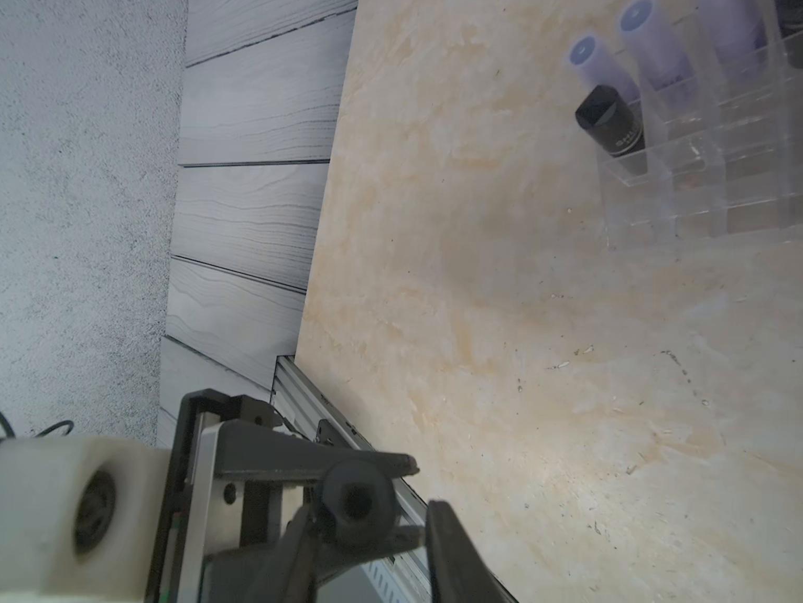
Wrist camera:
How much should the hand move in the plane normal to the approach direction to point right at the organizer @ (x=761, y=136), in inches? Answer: right 8.4 inches, up 3.2 inches
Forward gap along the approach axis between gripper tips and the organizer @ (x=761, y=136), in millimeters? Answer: 153 millimeters
